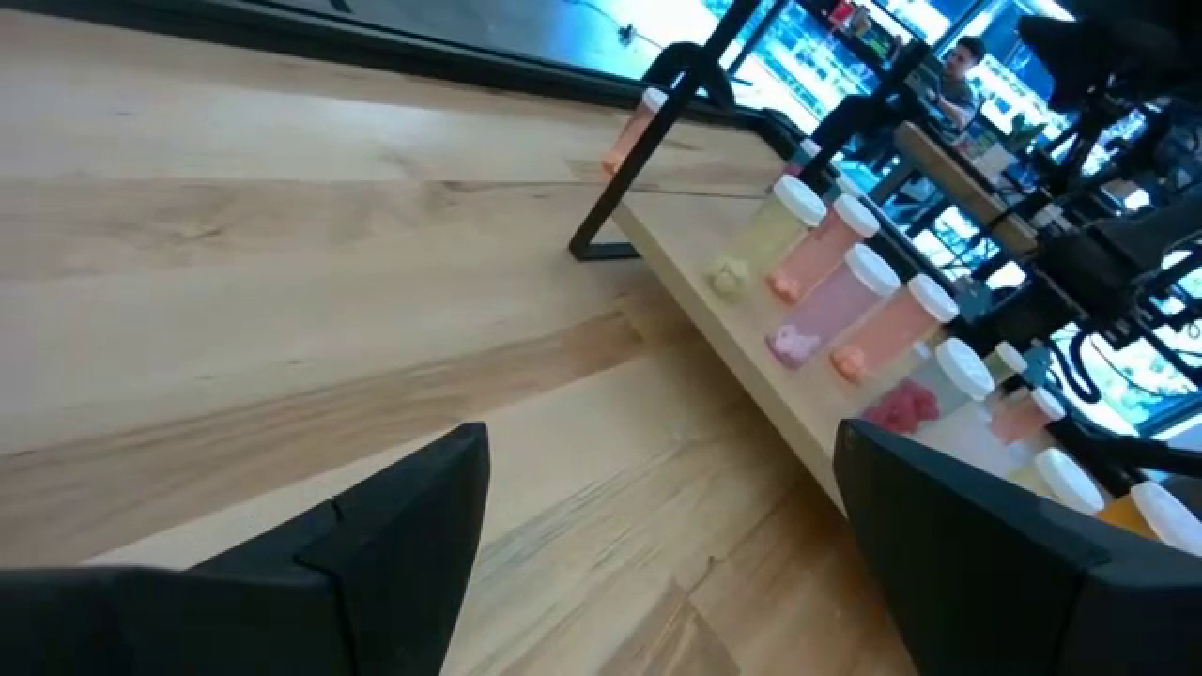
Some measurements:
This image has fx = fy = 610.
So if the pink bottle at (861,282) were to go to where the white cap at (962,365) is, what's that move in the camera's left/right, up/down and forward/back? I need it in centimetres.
3.4cm to the right, 3.5cm down and 1.9cm back
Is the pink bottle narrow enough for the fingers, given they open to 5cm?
Yes
